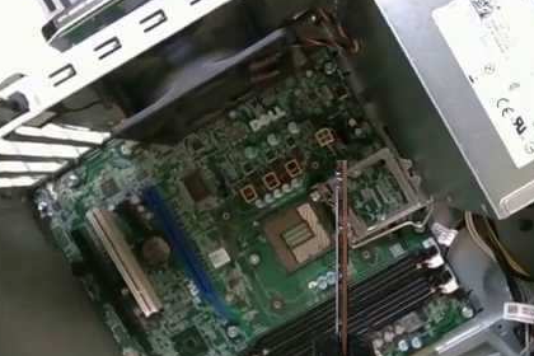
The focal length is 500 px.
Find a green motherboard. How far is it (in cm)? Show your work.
Location: (223, 215)
Edges: (100, 311), (382, 141)
Size in the image = sqrt((382 - 100)**2 + (311 - 141)**2) = 329 px
Real size ~ 24.2 cm
Distance from the camera = focal length * real size / size in the image = 500 * 24.2 / 329 = 36.8 cm
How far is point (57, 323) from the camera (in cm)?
32.7
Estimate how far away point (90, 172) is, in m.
0.368
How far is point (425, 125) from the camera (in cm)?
25.5
